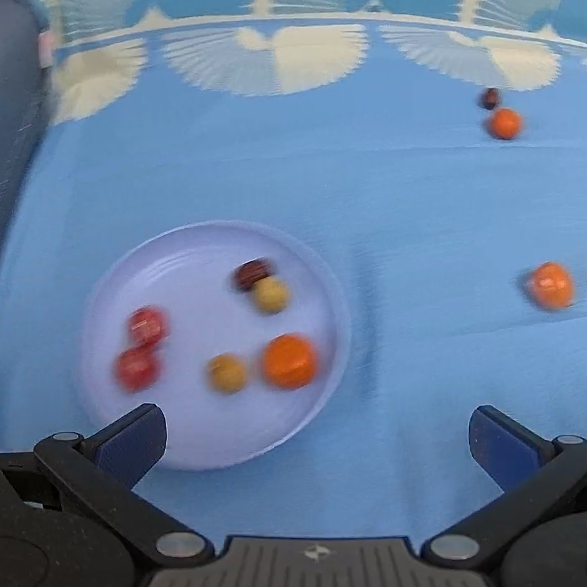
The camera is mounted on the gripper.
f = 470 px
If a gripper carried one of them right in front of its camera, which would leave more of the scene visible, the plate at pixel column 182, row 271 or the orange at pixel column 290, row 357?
the orange
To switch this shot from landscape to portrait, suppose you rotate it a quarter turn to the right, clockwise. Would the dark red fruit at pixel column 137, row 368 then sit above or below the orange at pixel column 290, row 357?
above
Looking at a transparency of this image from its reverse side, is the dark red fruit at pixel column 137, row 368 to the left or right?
right
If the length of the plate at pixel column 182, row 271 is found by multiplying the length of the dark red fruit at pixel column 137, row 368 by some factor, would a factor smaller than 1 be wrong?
yes
